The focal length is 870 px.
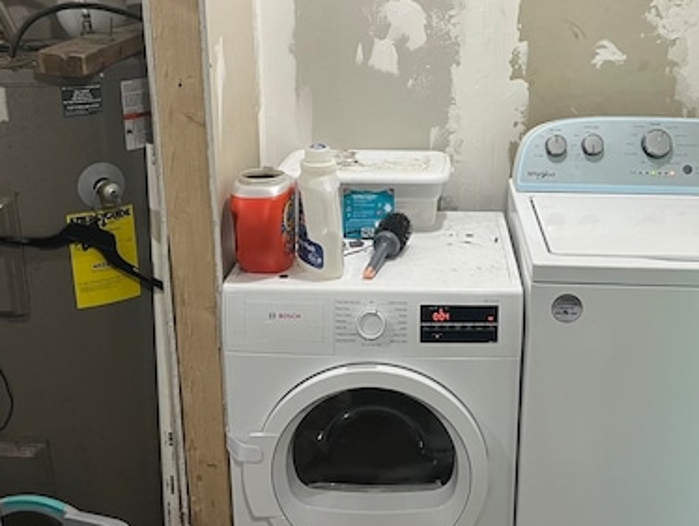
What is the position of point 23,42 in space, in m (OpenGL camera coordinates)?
(-0.71, 0.48, -1.96)

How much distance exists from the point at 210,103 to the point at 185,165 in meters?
0.13

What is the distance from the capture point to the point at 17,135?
5.38ft

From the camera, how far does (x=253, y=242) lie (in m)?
1.74

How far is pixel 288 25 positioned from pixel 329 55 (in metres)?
0.12

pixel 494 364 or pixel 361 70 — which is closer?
pixel 494 364

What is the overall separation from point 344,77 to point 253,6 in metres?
0.27

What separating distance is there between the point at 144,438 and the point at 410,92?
3.32ft

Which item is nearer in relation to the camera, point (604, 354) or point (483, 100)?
point (604, 354)

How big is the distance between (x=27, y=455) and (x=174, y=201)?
631 mm

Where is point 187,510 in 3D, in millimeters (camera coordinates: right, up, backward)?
(-341, -523, -1903)

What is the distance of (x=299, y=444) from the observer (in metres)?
1.91

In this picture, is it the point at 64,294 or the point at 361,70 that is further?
the point at 361,70

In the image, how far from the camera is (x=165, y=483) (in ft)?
6.30

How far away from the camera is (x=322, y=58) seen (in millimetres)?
2135

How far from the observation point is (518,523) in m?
1.76

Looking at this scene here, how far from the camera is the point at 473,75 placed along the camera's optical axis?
2.11 m

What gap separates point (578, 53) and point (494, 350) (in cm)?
84

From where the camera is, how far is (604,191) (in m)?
1.99

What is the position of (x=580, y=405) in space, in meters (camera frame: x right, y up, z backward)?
(0.44, -0.27, -1.64)

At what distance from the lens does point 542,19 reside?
2.05 metres
